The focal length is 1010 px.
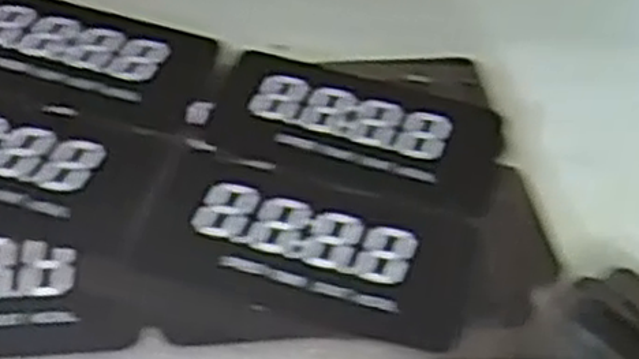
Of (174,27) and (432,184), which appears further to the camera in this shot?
(174,27)

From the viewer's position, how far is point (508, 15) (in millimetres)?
431

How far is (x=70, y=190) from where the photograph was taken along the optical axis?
349 millimetres

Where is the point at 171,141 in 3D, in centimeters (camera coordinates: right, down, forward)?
(-5.4, -1.4, 36.9)

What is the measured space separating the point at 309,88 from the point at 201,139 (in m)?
0.052

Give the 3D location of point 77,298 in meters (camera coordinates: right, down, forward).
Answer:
(-0.077, 0.038, 0.318)

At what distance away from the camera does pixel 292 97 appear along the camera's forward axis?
39.1 cm

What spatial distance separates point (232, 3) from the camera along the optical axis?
42.5cm

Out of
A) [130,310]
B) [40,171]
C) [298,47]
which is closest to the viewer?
[130,310]

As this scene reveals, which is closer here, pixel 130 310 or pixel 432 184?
pixel 130 310

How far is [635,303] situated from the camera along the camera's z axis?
13.29 inches

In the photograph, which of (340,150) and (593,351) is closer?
(593,351)

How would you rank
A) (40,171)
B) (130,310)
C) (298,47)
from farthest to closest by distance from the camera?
1. (298,47)
2. (40,171)
3. (130,310)

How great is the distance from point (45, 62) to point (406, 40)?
5.69 inches

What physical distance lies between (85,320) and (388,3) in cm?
19.7

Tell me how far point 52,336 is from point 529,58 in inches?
8.71

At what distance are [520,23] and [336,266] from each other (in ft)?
0.498

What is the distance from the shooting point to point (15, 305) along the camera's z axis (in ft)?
1.033

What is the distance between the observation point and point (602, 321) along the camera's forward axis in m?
0.329

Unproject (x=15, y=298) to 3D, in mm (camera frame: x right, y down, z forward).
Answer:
(-96, 38, 316)

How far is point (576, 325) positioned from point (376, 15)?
0.544 feet

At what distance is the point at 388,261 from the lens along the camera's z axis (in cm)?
34.0

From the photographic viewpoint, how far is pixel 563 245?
35.0 cm
